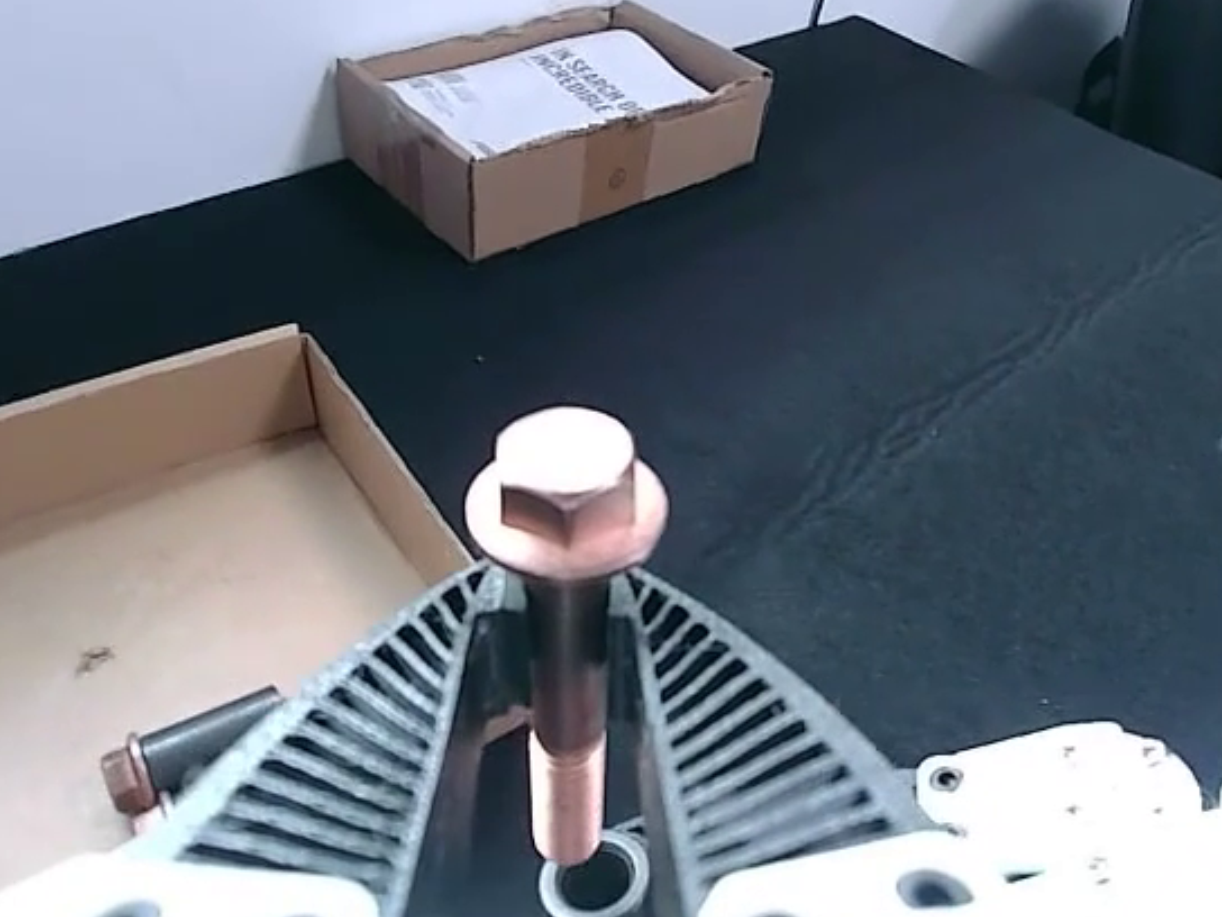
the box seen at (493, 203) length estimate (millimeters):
209
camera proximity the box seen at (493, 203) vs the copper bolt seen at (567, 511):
copper bolt
